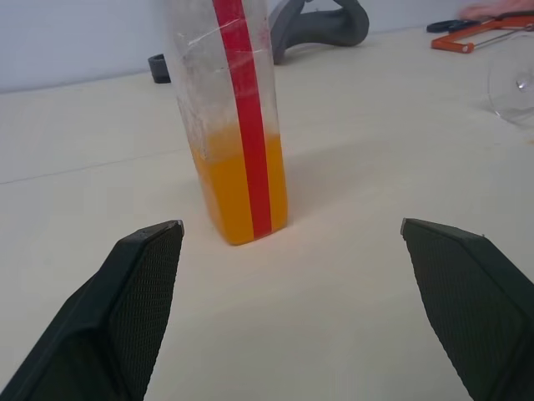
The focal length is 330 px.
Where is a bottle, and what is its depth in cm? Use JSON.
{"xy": [218, 54], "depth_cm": 14.6}
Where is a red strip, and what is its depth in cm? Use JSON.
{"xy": [256, 170], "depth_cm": 17.7}
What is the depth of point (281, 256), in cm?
18.9
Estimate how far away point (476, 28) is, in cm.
57.4
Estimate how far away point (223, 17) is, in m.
0.139
